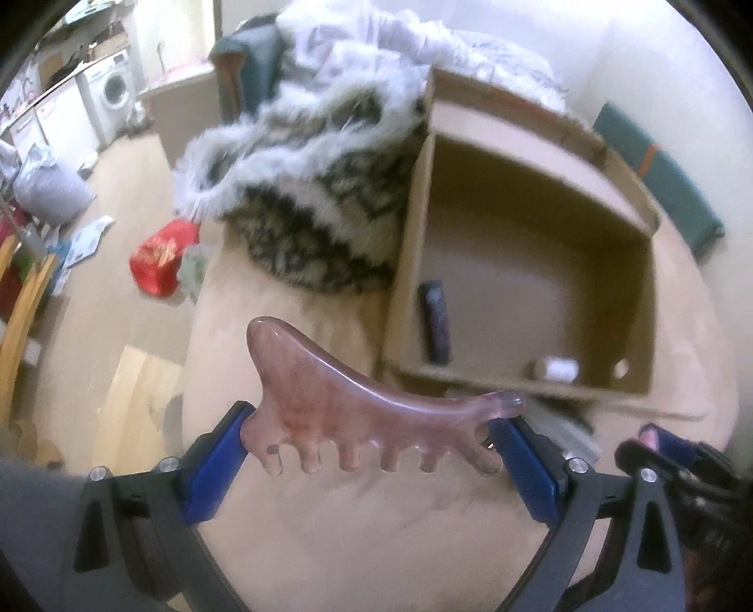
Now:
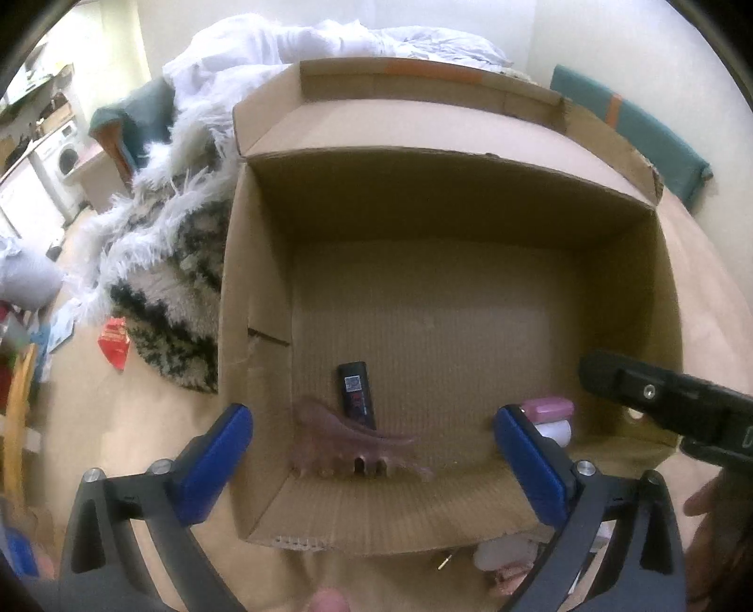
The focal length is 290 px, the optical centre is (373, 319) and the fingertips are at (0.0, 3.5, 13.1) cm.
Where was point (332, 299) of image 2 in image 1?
[440, 242]
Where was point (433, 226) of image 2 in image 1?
[510, 211]
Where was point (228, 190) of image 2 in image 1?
[385, 143]
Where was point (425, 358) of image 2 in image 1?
[487, 300]
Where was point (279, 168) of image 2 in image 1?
[446, 146]
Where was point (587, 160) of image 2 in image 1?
[613, 194]
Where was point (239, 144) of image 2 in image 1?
[430, 122]
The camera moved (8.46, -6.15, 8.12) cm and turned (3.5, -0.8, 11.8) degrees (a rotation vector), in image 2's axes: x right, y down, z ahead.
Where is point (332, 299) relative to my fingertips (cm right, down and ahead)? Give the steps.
Match in image 1: (440, 242)
Lens distortion: small
Without the rotation = (440, 242) rotated by (-3.5, 0.8, -11.8) degrees = (428, 248)
Disparity in x = 428 - 332 = 96 px
Pixels from centre = 428 - 373 = 55 px
Depth = (focal length · move right - pixels from centre · move ahead) / disparity = (290 · 8.46 - 55 · 8.12) / 96 = (2453.4 - 446.6) / 96 = 2006.8 / 96 = 20.9 cm
Right of the camera = (x - centre x) · depth / focal length = (332 - 373) · 20.9 / 290 = -3.0 cm
Down from the camera = (y - centre y) · depth / focal length = (299 - 319) · 20.9 / 290 = -1.4 cm
From the fingertips = (right, down, depth) - fingertips = (-3.0, -1.4, 20.9) - (0.0, 3.5, 13.1) = (-3.0, -4.9, 7.8) cm
If I closed now, would that point be between the fingertips? no
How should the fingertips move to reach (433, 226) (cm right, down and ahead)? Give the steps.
Match in image 1: (510, 211)
Lens distortion: too large to triangulate
Estimated depth ≈ 20.1 cm
Right of the camera ≈ 4.3 cm
Down from the camera ≈ -6.8 cm
From the fingertips = (right, down, depth) - fingertips = (4.3, -6.8, 20.1) - (0.0, 3.5, 13.1) = (4.3, -10.3, 7.0) cm
If I closed now, would that point be between the fingertips? no
